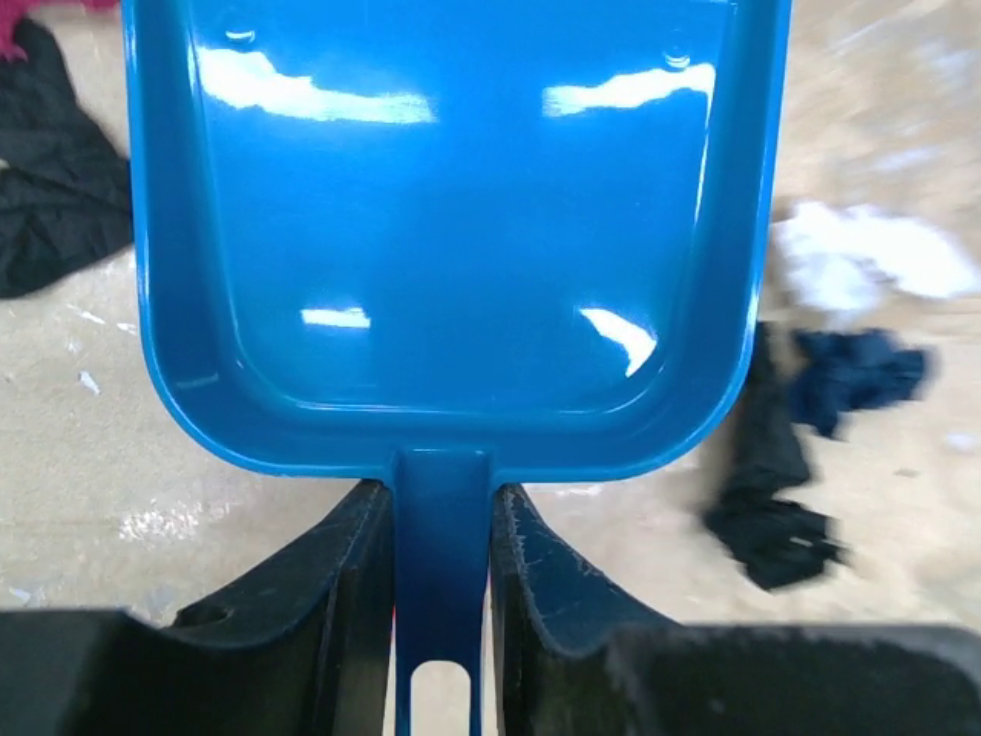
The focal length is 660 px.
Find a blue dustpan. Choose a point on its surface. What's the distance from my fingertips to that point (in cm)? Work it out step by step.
Where the fingertips would meet: at (443, 482), depth ~ 14.8 cm
Blue dustpan: at (452, 184), depth ~ 13.8 cm
Forward = object depth - fingertip depth = 13.8 - 14.8 = -1.0 cm
Right of the fingertips ~ 0.2 cm
Down from the fingertips ~ -6.4 cm
Distance = sqrt(forward**2 + right**2 + down**2) = sqrt((-1.0)**2 + 0.2**2 + (-6.4)**2) = 6.5 cm
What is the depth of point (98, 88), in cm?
18.9
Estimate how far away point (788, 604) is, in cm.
23.7
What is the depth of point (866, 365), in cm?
21.2
